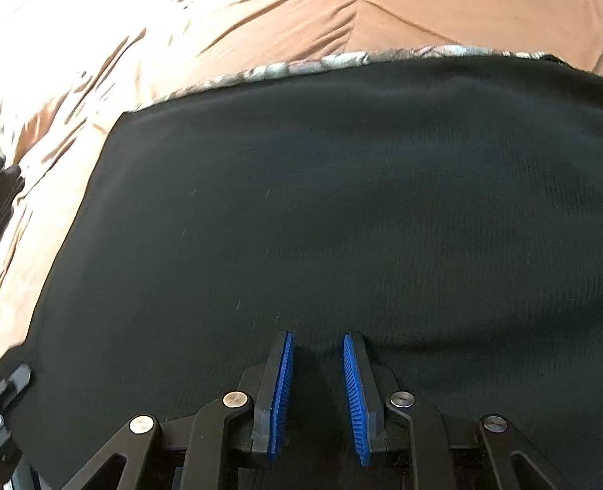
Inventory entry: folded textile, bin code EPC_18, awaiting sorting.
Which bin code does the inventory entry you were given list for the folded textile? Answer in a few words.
Bin code EPC_18
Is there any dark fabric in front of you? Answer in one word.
Yes
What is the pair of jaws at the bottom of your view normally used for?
They are used for gripping and holding objects.
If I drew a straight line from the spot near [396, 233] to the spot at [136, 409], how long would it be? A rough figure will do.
151 millimeters
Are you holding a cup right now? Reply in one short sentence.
No, there is no cup in my gripper.
